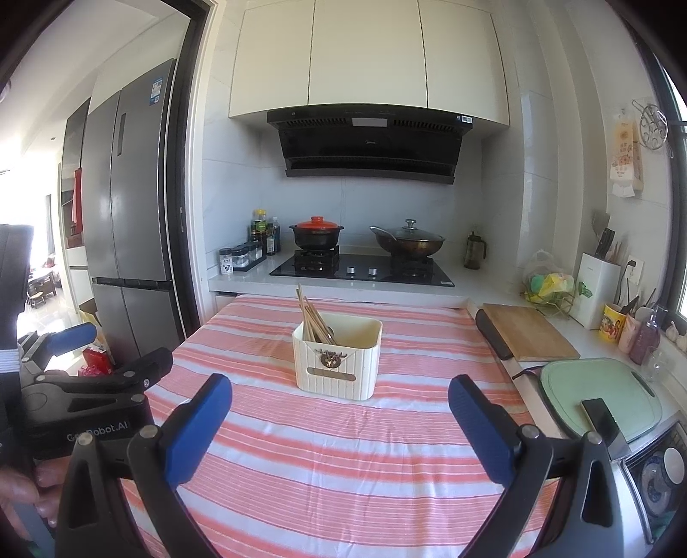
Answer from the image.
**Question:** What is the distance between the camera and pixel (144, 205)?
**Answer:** approx. 869 millimeters

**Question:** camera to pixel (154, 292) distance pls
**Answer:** approx. 1012 millimeters

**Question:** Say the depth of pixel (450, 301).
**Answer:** approx. 901 millimeters

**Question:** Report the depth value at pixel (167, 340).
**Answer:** approx. 1096 millimeters

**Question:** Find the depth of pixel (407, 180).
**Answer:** approx. 1294 millimeters

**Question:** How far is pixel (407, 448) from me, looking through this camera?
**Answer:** approx. 380 millimeters

